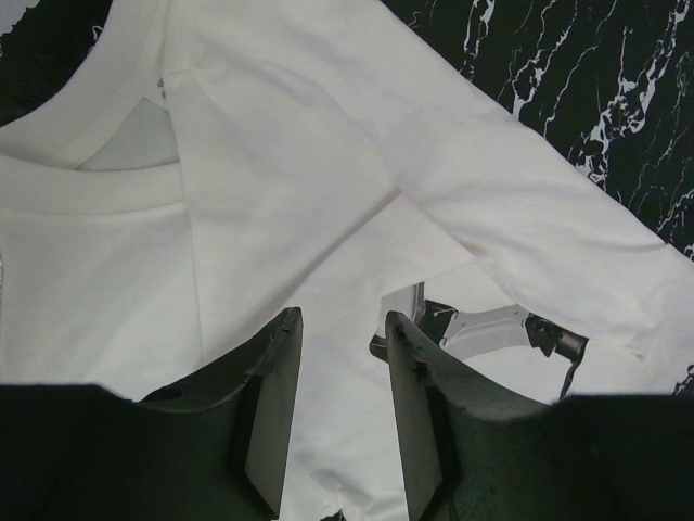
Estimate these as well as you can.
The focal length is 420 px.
Prompt: Which of the spot at pixel x=167, y=395 and the spot at pixel x=384, y=156 is at the greater distance from the camera?
Response: The spot at pixel x=384, y=156.

Prompt: Which of the spot at pixel x=630, y=114 and the spot at pixel x=131, y=238 is at the greater distance from the camera?
Response: The spot at pixel x=630, y=114.

Prompt: Which of the spot at pixel x=73, y=223 and the spot at pixel x=411, y=478 is at the greater distance from the camera?
Response: The spot at pixel x=73, y=223.

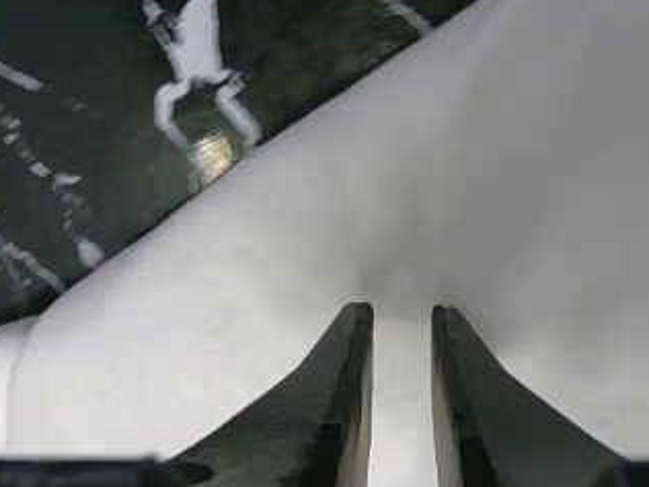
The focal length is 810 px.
Prompt: Which of the spot at pixel x=48, y=202 and the spot at pixel x=202, y=107 is at the greater distance from the camera?
Response: The spot at pixel x=48, y=202.

Prompt: Which of the spot at pixel x=132, y=268 and the spot at pixel x=623, y=5 is at the greater distance from the camera?
Response: The spot at pixel x=132, y=268.

Prompt: Which of the spot at pixel x=249, y=153 and the spot at pixel x=487, y=93 is at the greater distance from the camera?
Response: The spot at pixel x=249, y=153.

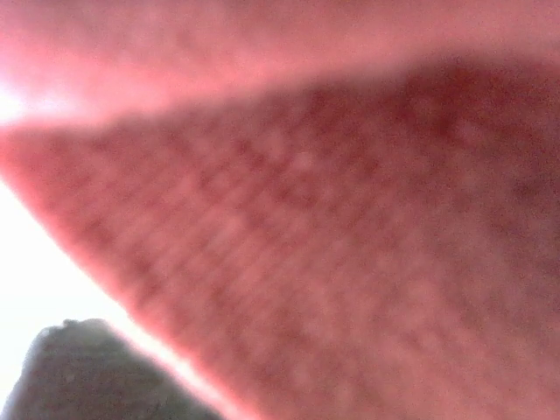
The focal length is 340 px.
Prompt: Which of the spot at pixel x=41, y=275 and the spot at pixel x=54, y=357 is at the greater distance from the camera?
Response: The spot at pixel x=41, y=275.

Prompt: Which of the spot at pixel x=56, y=396 and the spot at pixel x=20, y=269 is at the greater distance from the camera?
Response: The spot at pixel x=20, y=269.

